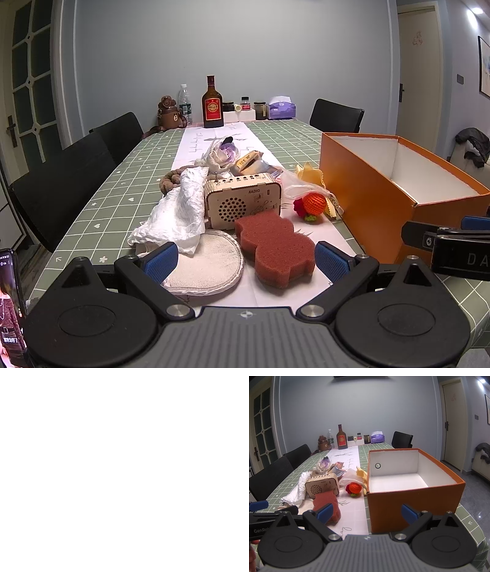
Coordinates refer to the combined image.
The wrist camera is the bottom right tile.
What's the camera depth reading for the open orange box @ (x=414, y=495)? Round it. Approximately 7 in.
Is pixel (x=283, y=480) farther from the camera than pixel (x=447, y=495), or is it the other way around? That's pixel (x=283, y=480).
Looking at this photo, what's the depth of pixel (x=449, y=405)? Round it. 69 in.
Checking: how far is pixel (x=348, y=521) from pixel (x=449, y=405)? Round it. approx 121 in
Pixel (x=348, y=521) is less than 14 in from camera, true? Write 1 for yes and 0 for no. 1
What is the depth value of pixel (x=312, y=431)? Round it. 45 in.
camera distance: pixel (x=282, y=464) less than pixel (x=402, y=438)? Write 1 for yes and 0 for no. 1
Checking: how far is pixel (x=282, y=464) from the open orange box @ (x=414, y=495)? Round it. Best guess: 32 in.
